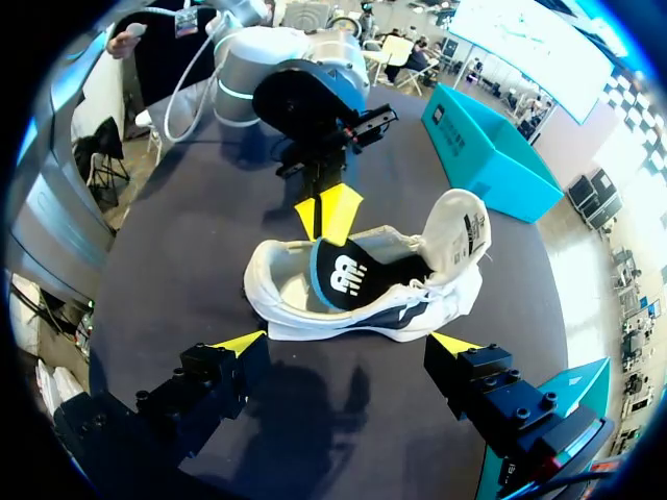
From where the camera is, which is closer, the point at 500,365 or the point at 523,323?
the point at 500,365

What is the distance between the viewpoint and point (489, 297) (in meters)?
0.31

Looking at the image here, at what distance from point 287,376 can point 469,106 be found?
0.81m

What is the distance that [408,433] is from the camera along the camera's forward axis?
197 millimetres

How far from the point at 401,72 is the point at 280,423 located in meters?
4.38

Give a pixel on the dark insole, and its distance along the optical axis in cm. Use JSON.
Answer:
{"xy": [339, 275], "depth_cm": 15.9}

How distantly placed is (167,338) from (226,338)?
0.09 m

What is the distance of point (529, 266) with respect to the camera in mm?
373

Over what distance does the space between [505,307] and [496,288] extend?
0.04 m

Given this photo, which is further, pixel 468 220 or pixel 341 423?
pixel 341 423

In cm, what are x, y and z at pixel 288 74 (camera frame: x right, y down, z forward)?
(-4.6, -13.9, 12.0)

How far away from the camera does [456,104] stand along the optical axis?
0.38 metres

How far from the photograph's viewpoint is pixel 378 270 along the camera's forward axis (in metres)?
0.20

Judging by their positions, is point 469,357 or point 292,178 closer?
point 469,357

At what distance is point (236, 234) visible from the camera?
0.28 metres

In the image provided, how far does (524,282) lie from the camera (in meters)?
0.35

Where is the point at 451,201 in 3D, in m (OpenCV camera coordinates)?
(0.081, -0.043, 0.154)

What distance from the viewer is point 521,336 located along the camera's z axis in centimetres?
28.8
